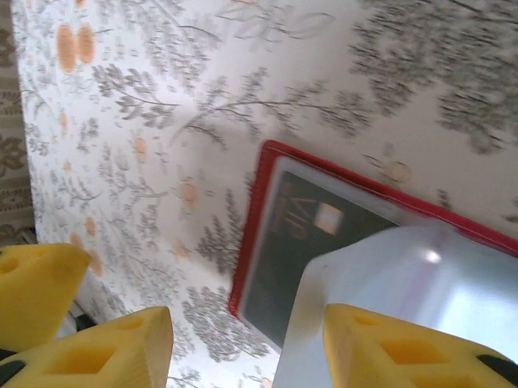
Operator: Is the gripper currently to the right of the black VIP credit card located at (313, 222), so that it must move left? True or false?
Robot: false
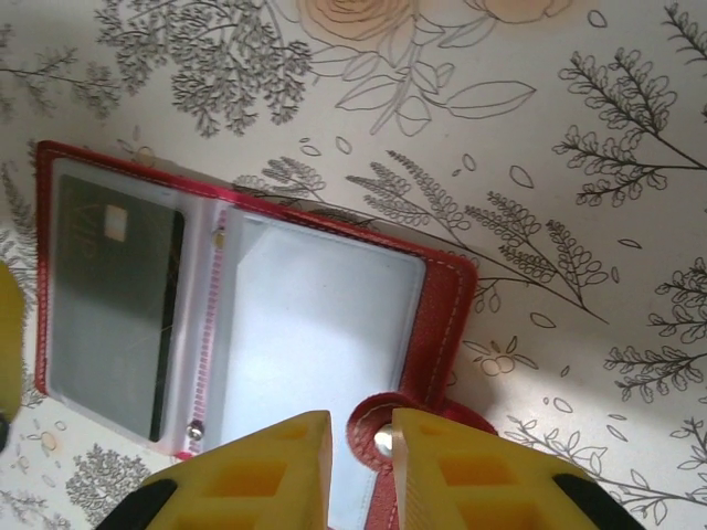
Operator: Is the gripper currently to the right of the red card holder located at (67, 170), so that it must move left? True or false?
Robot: true
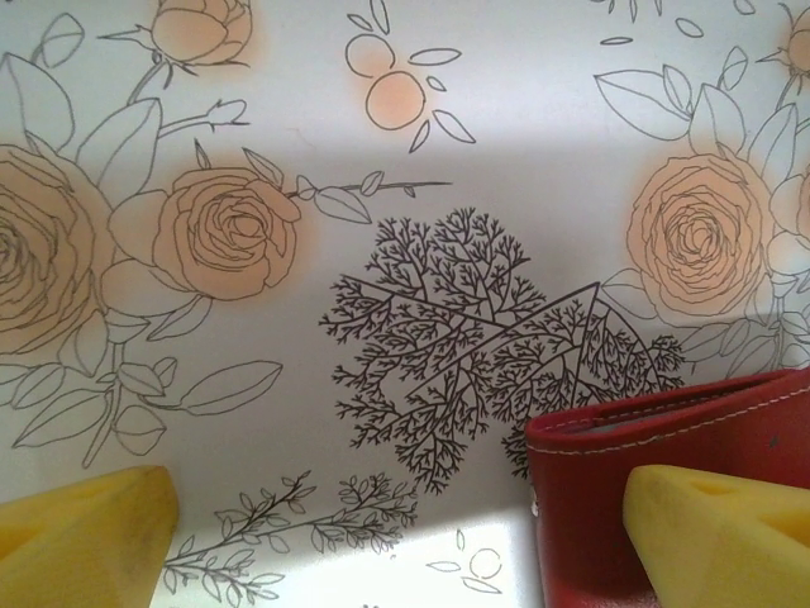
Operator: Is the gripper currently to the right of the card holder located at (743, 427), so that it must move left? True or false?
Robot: false
